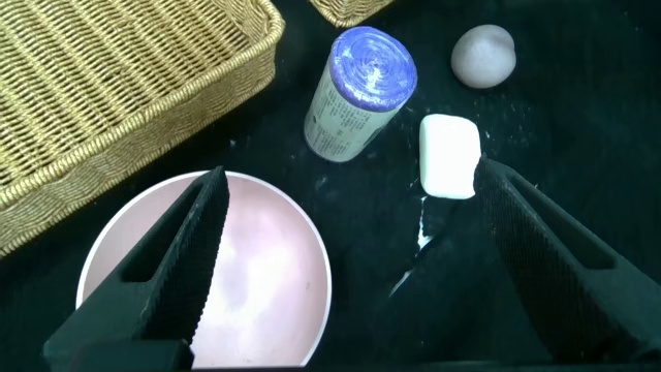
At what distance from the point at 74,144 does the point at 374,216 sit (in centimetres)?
26.4

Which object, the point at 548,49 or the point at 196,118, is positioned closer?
the point at 196,118

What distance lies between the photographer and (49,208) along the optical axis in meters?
0.237

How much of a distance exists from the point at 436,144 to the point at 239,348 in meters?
0.256

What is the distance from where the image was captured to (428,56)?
0.388 meters

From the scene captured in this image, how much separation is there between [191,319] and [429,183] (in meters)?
0.275

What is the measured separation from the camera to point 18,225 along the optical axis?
0.754 ft

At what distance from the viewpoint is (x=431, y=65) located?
1.263 ft

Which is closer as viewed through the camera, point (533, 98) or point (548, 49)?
point (533, 98)

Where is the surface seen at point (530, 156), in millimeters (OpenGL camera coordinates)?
(238, 32, -381)

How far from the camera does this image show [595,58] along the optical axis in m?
0.453

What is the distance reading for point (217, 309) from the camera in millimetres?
264

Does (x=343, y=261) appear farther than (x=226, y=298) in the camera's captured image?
Yes

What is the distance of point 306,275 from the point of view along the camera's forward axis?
0.252m

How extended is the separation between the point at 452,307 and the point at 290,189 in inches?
7.37

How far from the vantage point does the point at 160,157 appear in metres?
0.291

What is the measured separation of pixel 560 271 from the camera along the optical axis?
3.03 inches

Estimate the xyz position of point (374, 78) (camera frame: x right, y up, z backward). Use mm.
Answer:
(34, 72, -224)

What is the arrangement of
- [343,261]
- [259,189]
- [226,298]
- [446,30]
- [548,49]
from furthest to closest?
[548,49]
[446,30]
[343,261]
[226,298]
[259,189]

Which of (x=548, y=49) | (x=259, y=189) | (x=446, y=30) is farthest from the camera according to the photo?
(x=548, y=49)

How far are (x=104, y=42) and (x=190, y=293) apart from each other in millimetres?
309

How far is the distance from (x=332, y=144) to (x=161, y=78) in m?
0.168

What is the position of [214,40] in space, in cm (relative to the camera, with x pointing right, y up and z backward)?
(-10.8, 14.2, -32.7)
